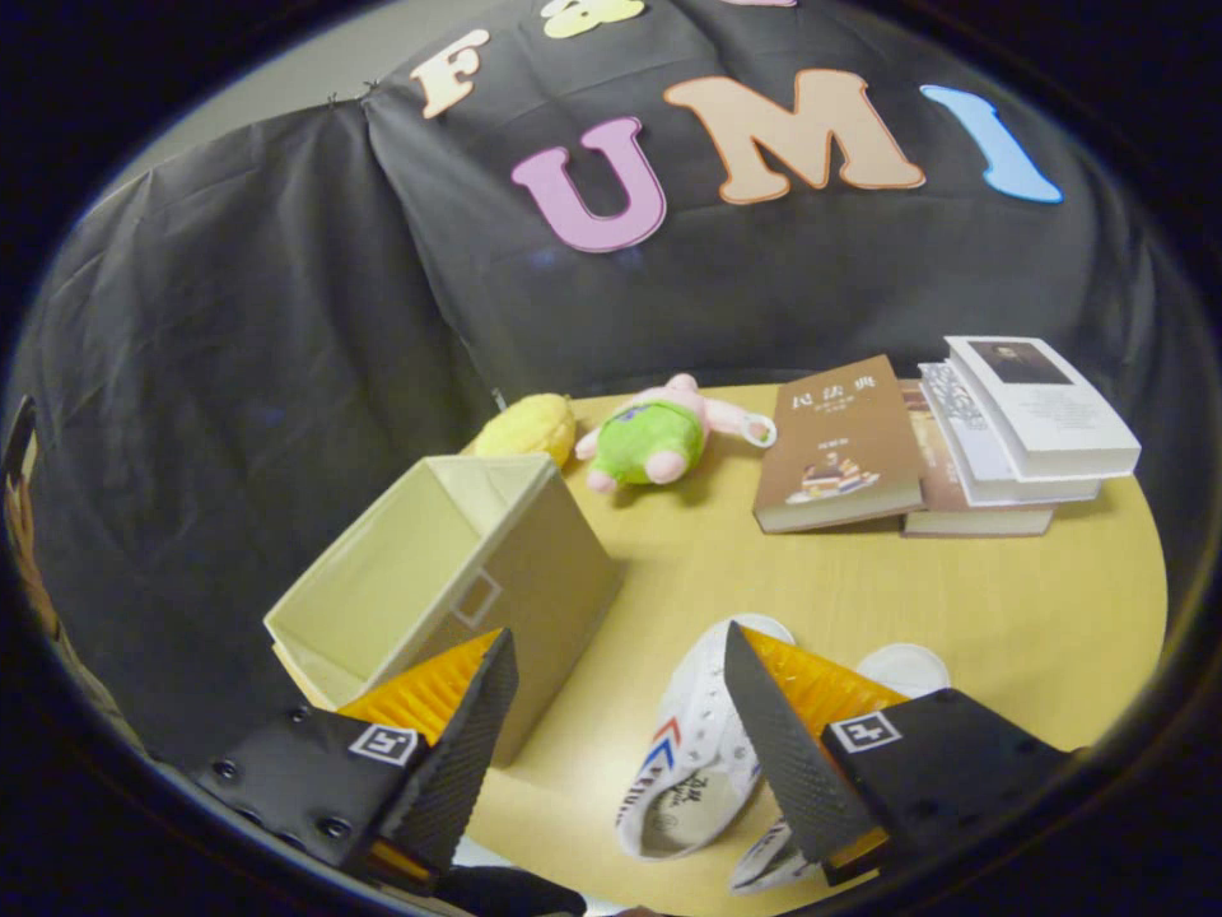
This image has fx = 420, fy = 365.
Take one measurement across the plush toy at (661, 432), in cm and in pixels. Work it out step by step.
Actual size ≈ 19.3 cm
Edges: (587, 459), (734, 406)
Size in the image = √((734 − 587)² + (459 − 406)²) = 156 px
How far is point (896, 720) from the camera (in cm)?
6.1
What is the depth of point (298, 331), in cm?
63.7
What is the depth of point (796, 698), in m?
0.09
